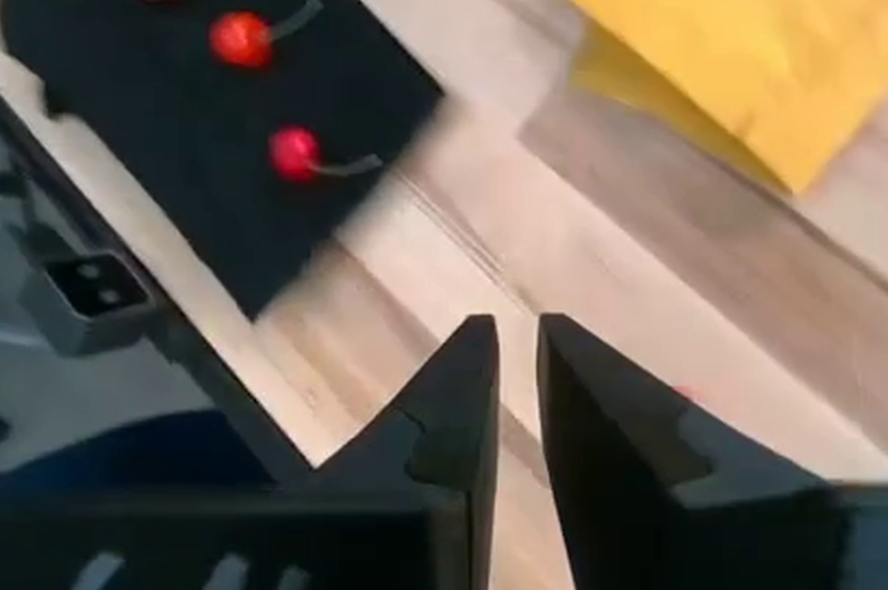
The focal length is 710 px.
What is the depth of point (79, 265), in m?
0.351
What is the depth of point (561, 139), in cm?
27.8
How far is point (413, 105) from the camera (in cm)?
29.5
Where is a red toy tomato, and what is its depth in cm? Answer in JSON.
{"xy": [239, 33], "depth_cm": 31.4}
